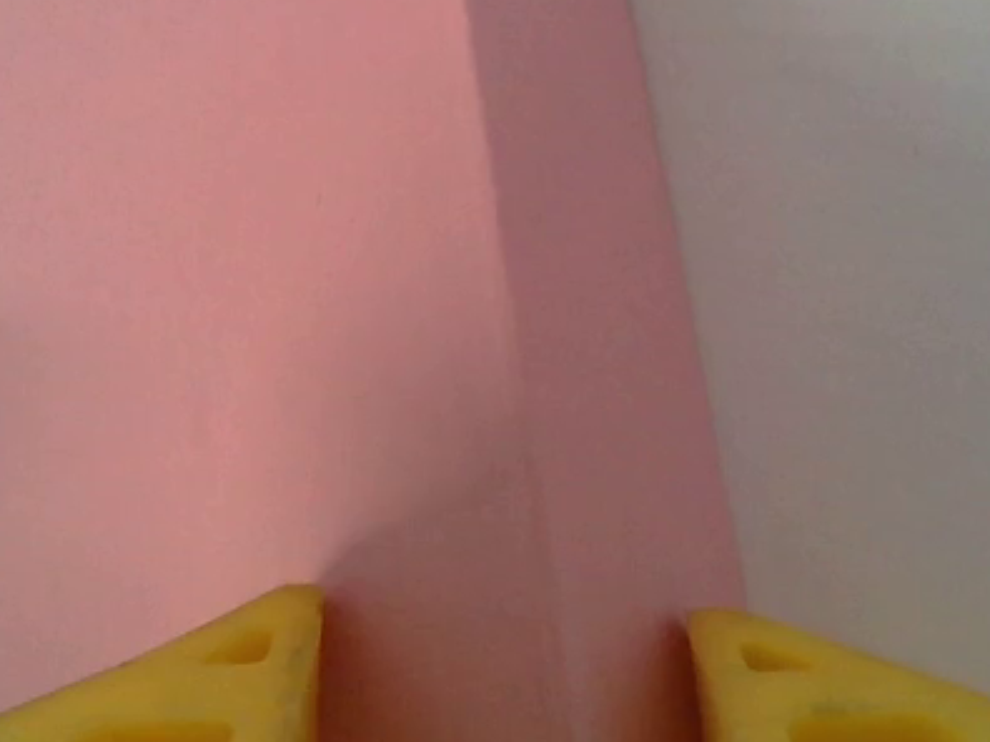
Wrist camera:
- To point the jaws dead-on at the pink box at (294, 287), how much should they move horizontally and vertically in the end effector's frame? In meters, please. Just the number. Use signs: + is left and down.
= [0.020, -0.031]
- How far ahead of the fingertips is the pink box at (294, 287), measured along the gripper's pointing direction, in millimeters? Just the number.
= 15
